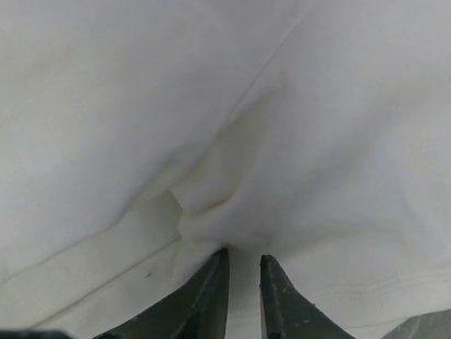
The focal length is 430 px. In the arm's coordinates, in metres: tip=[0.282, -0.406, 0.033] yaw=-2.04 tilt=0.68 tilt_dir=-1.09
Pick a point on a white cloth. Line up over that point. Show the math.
White cloth: at (350, 112)
Where the gripper would land: (239, 258)
Offset right in the picture: about 0.040 m
Offset up in the picture: about 0.049 m
Picture right, in the arm's axes = (cos(yaw), sin(yaw)) = (cos(-2.04), sin(-2.04)) = (-0.452, -0.892)
Picture up, in the arm's axes = (-sin(yaw), cos(yaw)) = (0.892, -0.452)
Move = offset right * picture right + offset up * picture up = 0.040 * (-0.452, -0.892) + 0.049 * (0.892, -0.452) = (0.026, -0.058) m
Target = tip + move = (0.282, -0.406) + (0.026, -0.058) = (0.308, -0.464) m
Length of the move = sqrt(0.026^2 + (-0.058)^2) = 0.064 m
Already lined up (within 0.02 m)? 0.064 >= 0.02, so no
